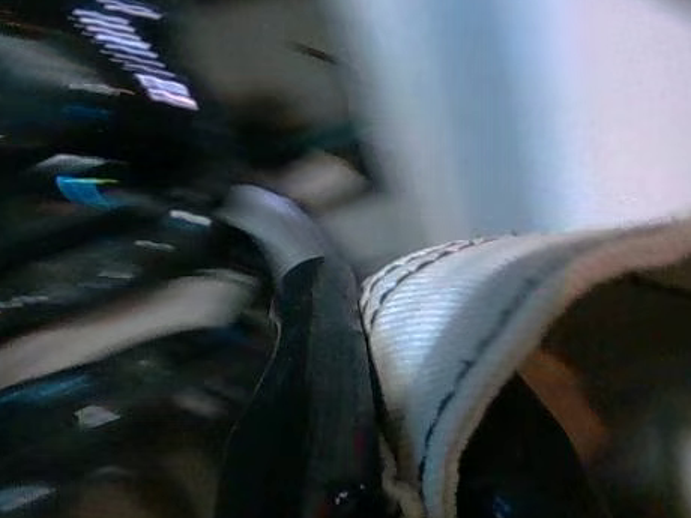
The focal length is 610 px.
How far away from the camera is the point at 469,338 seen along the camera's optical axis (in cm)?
6.2

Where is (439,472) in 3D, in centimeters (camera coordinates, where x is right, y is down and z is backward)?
(0.9, 2.0, -5.8)

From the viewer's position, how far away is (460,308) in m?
0.066

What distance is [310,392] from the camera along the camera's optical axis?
60 mm

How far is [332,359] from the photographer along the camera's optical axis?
6.5cm

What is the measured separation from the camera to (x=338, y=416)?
0.191 feet

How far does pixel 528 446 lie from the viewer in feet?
0.193

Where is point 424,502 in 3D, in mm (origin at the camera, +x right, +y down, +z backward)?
(7, 23, -58)

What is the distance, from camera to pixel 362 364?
0.066 meters

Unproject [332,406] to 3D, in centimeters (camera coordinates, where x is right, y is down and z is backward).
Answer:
(-0.1, 1.4, -5.9)

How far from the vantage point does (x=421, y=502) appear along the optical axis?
58 mm

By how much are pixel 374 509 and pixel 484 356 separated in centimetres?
1.8

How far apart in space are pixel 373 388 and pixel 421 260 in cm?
2.4

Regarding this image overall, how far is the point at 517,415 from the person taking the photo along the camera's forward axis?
6.2 centimetres
